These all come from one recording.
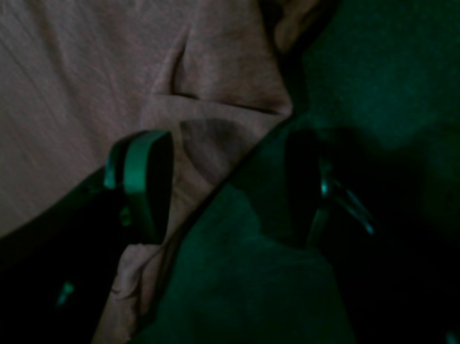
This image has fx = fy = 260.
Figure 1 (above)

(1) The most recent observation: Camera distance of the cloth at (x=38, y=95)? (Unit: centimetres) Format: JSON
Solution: {"answer_cm": 19.4}
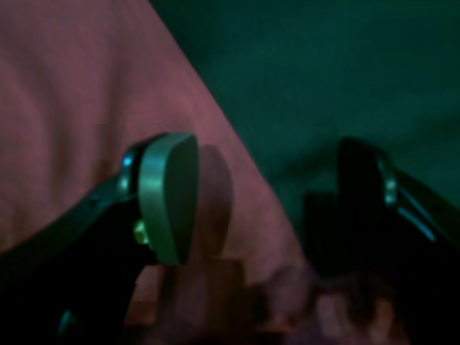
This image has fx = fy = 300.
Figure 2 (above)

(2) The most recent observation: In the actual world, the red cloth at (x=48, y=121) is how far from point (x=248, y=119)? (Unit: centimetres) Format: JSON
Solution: {"answer_cm": 9.1}
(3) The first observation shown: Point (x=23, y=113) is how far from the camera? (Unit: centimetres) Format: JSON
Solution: {"answer_cm": 21.6}
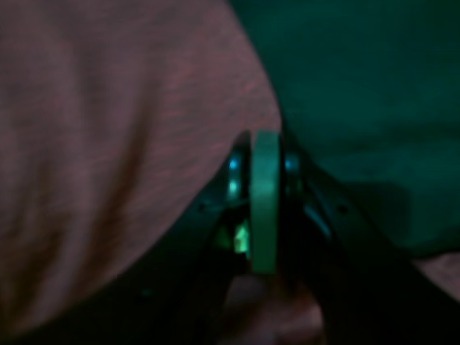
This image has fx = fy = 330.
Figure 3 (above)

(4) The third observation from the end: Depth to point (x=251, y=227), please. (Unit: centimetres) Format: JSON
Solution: {"answer_cm": 14.6}
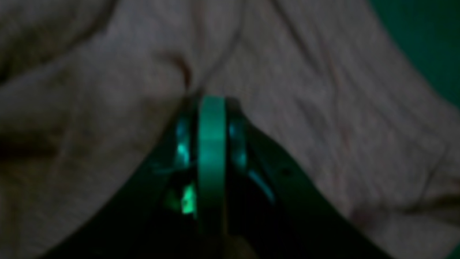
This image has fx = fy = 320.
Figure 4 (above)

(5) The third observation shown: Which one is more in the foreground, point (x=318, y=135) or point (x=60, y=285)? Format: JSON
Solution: {"answer": "point (x=318, y=135)"}
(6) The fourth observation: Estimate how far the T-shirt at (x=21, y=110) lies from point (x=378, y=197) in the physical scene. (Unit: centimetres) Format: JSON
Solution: {"answer_cm": 14.5}
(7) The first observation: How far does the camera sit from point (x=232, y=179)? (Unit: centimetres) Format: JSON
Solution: {"answer_cm": 13.8}
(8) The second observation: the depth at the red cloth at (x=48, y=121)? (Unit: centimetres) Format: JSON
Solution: {"answer_cm": 14.7}
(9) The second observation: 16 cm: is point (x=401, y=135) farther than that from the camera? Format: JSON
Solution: {"answer": false}
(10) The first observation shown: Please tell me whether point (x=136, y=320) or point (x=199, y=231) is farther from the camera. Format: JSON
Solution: {"answer": "point (x=136, y=320)"}
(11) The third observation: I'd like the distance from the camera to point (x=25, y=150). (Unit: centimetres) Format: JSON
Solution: {"answer_cm": 15.7}
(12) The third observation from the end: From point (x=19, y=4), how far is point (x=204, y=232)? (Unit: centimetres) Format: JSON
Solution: {"answer_cm": 13.3}
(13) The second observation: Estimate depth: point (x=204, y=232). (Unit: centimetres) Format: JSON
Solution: {"answer_cm": 13.1}
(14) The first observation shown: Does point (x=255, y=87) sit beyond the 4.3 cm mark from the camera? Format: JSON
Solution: {"answer": true}
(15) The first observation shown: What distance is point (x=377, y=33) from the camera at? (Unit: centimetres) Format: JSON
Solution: {"answer_cm": 8.4}
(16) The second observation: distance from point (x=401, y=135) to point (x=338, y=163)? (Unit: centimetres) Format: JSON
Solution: {"answer_cm": 2.7}
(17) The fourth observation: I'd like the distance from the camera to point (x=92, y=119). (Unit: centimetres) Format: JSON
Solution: {"answer_cm": 11.7}
